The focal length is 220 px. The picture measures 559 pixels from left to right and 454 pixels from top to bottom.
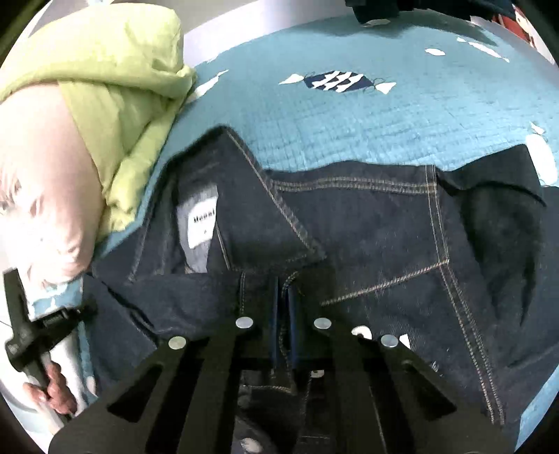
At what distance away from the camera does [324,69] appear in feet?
0.907

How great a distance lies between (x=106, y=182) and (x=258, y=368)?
342 millimetres

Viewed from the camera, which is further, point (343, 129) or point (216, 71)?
point (216, 71)

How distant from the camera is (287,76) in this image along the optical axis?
29.7 centimetres

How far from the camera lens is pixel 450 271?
10.8 cm

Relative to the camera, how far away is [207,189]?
22.0cm

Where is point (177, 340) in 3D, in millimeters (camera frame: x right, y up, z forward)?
(-38, -42, 67)

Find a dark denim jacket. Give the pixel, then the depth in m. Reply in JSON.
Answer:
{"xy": [367, 227], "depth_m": 0.152}

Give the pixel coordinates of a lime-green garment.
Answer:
(112, 105)

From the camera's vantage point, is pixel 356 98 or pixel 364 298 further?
pixel 356 98

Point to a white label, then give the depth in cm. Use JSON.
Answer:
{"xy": [201, 224], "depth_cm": 20.6}

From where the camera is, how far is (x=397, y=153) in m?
0.175

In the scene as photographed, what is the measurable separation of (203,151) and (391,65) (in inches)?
12.85

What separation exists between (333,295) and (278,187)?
109 millimetres

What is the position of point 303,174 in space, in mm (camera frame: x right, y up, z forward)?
(23, 50, 193)

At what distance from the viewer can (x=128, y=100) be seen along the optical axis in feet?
0.764

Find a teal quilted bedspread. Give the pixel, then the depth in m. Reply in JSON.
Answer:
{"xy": [349, 133], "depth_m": 0.203}

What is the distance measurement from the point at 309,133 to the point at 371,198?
110 millimetres

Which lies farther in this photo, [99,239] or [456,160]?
[99,239]

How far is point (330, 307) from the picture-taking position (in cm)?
12.7

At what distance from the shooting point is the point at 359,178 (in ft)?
0.560
